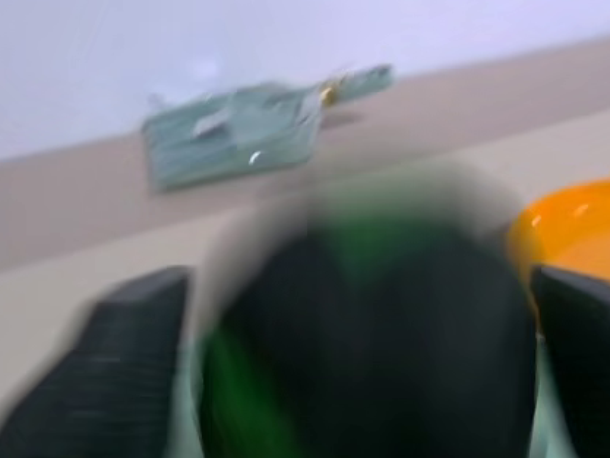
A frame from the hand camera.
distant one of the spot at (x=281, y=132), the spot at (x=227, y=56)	The spot at (x=227, y=56)
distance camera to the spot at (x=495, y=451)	7 centimeters
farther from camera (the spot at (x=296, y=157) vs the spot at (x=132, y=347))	The spot at (x=296, y=157)
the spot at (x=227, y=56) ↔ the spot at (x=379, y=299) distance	46 centimeters
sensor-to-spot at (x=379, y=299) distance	8 centimeters
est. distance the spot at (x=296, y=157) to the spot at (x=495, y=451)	35 centimeters
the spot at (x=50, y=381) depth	7 centimeters
